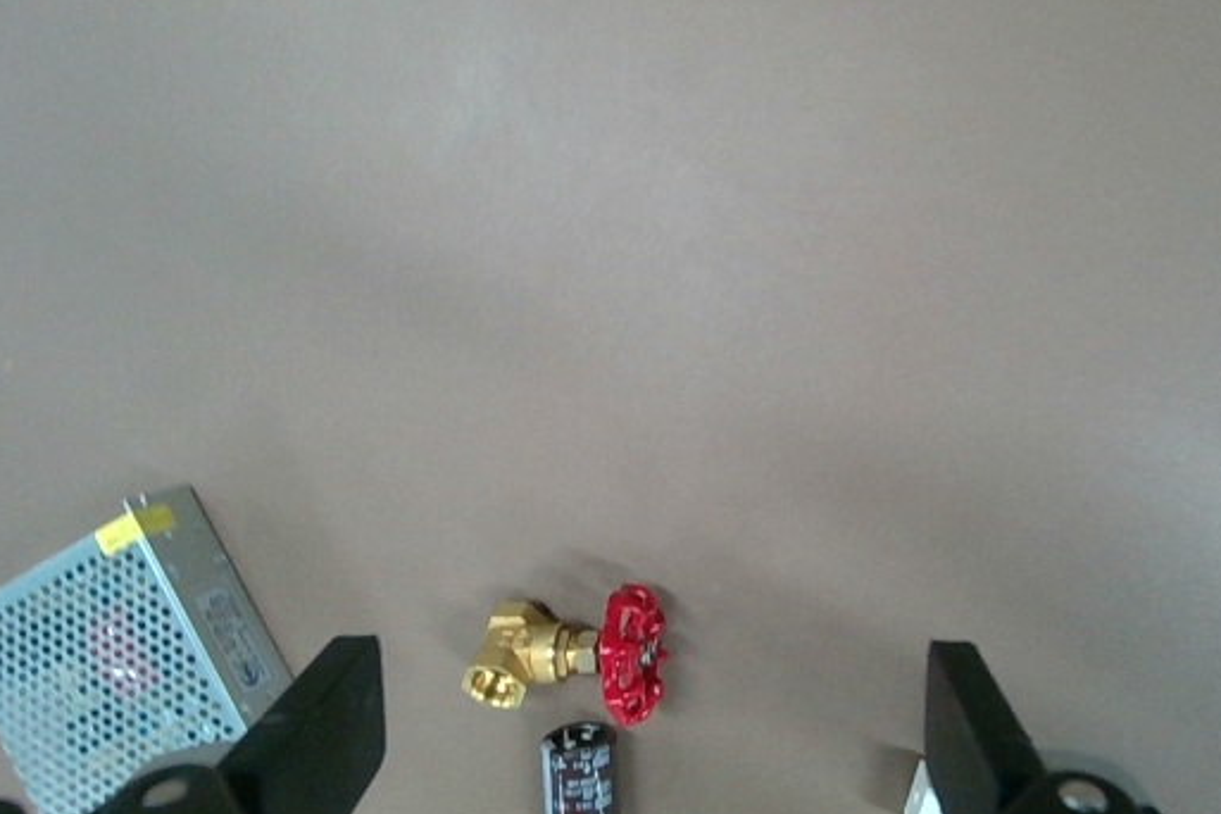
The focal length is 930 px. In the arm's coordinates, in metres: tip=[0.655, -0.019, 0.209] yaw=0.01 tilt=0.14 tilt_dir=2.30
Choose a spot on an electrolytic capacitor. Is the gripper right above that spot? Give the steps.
Electrolytic capacitor: pixel (579, 748)
Going straight down, the gripper lands at: (737, 501)
Error right in the picture: about -0.063 m
Error up in the picture: about -0.094 m
Picture right, in the arm's axes = (cos(yaw), sin(yaw)) = (cos(0.01), sin(0.01)) = (1.000, 0.010)
Picture up, in the arm's axes = (-sin(yaw), cos(yaw)) = (-0.010, 1.000)
Move = error right * picture right + error up * picture up = -0.063 * (1.000, 0.010) + (-0.094) * (-0.010, 1.000) = (-0.062, -0.095) m
New position = tip + move = (0.655, -0.019) + (-0.062, -0.095) = (0.593, -0.114) m
Distance to move = sqrt((-0.062)^2 + (-0.095)^2) = 0.113 m
Lined up (within 0.02 m)? 0.113 >= 0.02, so no
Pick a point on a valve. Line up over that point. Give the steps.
Valve: pixel (527, 650)
Going straight down, the gripper lands at: (737, 501)
Error right in the picture: about -0.081 m
Error up in the picture: about -0.053 m
Picture right, in the arm's axes = (cos(yaw), sin(yaw)) = (cos(0.01), sin(0.01)) = (1.000, 0.010)
Picture up, in the arm's axes = (-sin(yaw), cos(yaw)) = (-0.010, 1.000)
Move = error right * picture right + error up * picture up = -0.081 * (1.000, 0.010) + (-0.053) * (-0.010, 1.000) = (-0.080, -0.054) m
New position = tip + move = (0.655, -0.019) + (-0.080, -0.054) = (0.575, -0.073) m
Distance to move = sqrt((-0.080)^2 + (-0.054)^2) = 0.097 m
Already lined up (within 0.02 m)? 0.097 >= 0.02, so no
